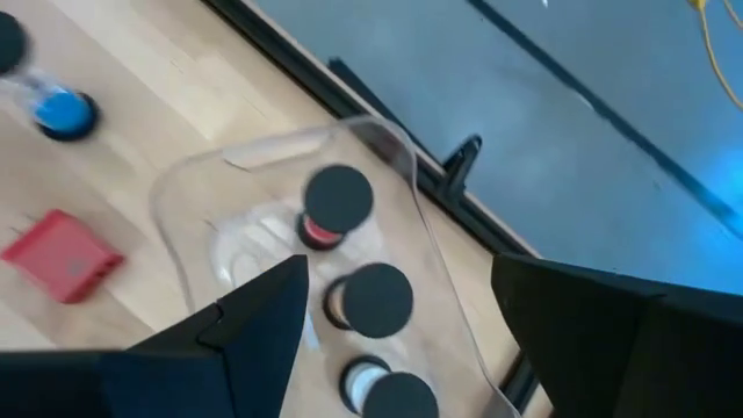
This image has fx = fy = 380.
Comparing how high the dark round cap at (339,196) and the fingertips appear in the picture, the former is higher.
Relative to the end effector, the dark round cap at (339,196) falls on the left.
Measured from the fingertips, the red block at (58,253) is 281 millimetres away.
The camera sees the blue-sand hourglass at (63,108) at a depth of 298 millimetres.
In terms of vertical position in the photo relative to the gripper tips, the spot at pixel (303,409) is further down.
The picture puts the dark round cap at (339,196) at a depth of 245 millimetres.
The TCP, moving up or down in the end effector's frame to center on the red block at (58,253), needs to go 68 millimetres down.
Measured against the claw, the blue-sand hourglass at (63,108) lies left.
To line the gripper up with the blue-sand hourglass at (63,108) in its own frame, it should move 255 millimetres left and 26 millimetres up.
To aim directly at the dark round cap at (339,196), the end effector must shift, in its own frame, down.
